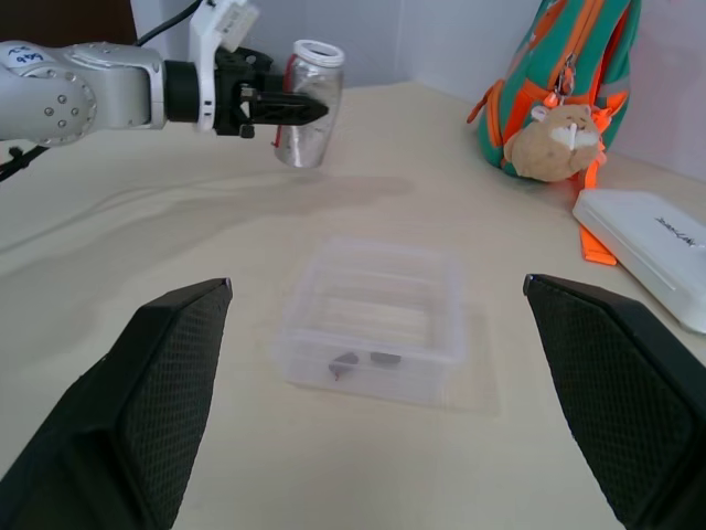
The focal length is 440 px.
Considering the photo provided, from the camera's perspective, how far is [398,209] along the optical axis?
0.449m

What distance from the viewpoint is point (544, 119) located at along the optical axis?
45.5cm

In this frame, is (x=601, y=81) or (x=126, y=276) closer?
(x=126, y=276)

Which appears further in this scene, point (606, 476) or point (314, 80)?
point (314, 80)

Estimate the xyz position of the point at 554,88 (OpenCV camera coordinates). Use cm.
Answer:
(22.8, -19.1, 48.3)

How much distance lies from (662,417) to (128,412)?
7.3cm

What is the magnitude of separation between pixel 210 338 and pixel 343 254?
27.4 cm

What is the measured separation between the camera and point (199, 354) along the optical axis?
81mm

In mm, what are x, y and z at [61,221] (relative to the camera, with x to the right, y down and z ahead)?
(-252, -35, 381)

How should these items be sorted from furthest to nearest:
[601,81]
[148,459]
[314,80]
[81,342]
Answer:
[601,81]
[314,80]
[81,342]
[148,459]

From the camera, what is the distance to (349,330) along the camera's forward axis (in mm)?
299

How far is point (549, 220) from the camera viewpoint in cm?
45.6

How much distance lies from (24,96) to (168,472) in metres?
0.303

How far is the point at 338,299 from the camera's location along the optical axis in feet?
1.060

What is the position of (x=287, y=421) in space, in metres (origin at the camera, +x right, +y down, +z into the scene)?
(-0.033, 0.086, 0.234)

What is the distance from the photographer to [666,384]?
6.0 centimetres

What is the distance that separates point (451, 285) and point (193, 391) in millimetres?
273

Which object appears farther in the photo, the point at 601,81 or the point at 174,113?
the point at 601,81

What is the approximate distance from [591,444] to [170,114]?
357 mm

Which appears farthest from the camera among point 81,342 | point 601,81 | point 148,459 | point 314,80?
point 601,81

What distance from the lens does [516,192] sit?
19.87 inches

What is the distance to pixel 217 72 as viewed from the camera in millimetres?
342

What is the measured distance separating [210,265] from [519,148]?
344 millimetres
